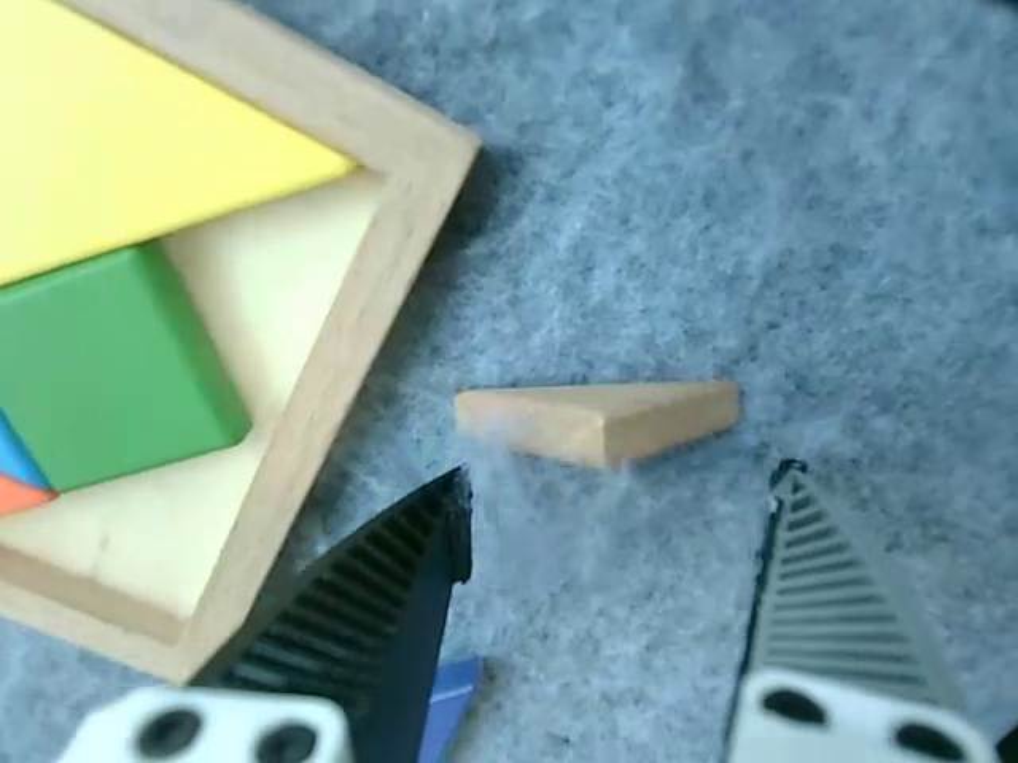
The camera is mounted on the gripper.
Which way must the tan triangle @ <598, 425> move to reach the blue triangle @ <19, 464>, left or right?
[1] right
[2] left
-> [2] left
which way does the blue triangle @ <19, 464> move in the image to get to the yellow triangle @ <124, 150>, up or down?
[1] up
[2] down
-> [1] up
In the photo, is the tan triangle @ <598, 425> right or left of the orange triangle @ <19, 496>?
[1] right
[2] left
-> [1] right
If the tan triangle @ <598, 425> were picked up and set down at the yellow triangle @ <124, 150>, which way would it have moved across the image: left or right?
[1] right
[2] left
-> [2] left
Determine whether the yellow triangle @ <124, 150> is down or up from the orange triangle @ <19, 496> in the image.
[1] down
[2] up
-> [2] up
